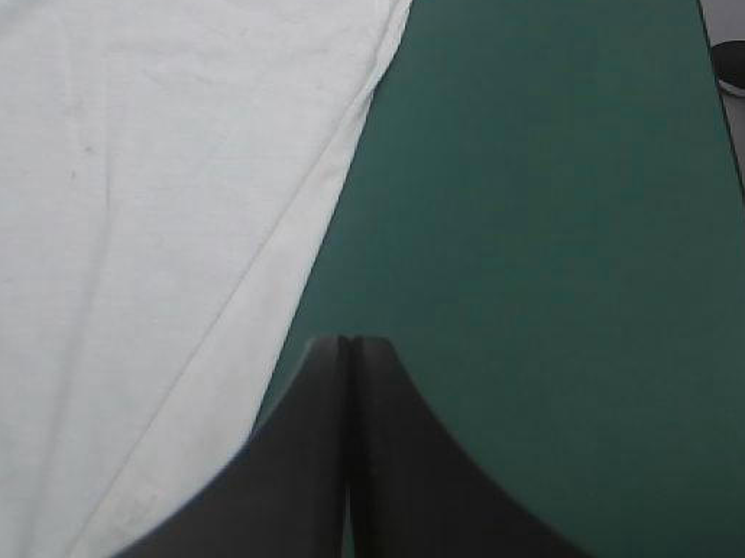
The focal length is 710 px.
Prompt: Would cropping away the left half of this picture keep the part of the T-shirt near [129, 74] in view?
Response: No

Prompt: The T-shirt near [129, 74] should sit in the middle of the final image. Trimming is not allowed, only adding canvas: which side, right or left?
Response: Left

